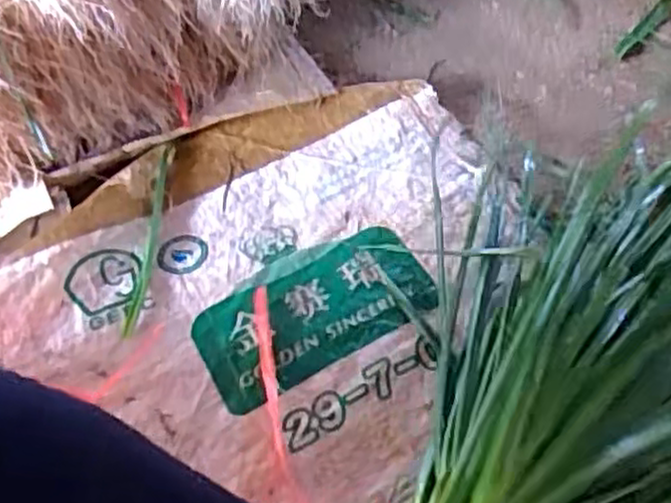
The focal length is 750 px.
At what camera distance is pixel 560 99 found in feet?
2.945

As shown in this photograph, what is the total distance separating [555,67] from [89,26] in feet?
1.855

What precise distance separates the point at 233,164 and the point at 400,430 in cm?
36.5

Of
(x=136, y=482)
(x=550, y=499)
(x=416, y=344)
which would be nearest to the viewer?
(x=136, y=482)

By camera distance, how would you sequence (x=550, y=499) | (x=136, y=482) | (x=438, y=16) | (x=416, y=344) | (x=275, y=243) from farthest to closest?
(x=438, y=16)
(x=275, y=243)
(x=416, y=344)
(x=550, y=499)
(x=136, y=482)

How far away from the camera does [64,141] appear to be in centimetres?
81.9

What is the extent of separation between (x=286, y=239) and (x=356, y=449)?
0.237 m

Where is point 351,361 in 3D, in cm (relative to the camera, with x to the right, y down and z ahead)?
(1.5, 9.7, 69.7)

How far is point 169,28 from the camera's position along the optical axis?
0.831m

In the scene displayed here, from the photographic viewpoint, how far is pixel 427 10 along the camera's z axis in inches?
40.15

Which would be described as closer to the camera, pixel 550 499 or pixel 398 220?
pixel 550 499

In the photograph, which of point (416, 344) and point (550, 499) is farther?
point (416, 344)

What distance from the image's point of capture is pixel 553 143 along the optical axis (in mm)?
858

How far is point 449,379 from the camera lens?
677 mm

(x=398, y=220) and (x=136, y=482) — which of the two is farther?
(x=398, y=220)

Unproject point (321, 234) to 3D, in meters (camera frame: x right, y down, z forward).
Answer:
(-0.015, -0.020, 0.797)

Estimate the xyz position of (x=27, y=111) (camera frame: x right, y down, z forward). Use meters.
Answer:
(-0.315, -0.144, 0.756)

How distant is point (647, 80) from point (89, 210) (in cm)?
68.2

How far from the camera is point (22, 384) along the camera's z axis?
0.902 feet

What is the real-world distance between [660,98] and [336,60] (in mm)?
409

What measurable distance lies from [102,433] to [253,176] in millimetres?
560

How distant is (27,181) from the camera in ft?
2.640

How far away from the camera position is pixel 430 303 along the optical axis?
734 millimetres
